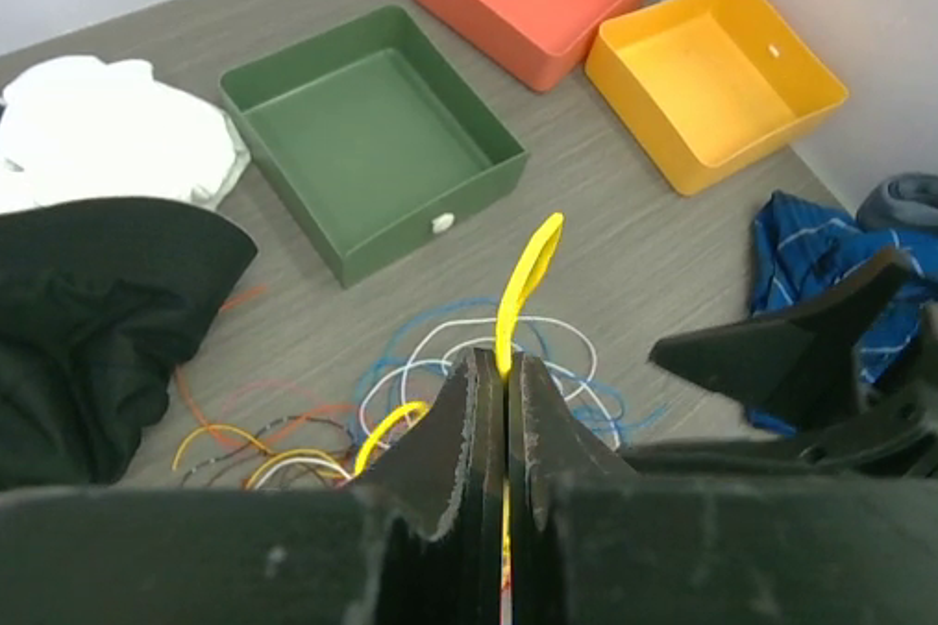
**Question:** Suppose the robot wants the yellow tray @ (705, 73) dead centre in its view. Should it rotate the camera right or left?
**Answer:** Right.

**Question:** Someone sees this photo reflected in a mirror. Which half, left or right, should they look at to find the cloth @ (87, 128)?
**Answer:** Right.

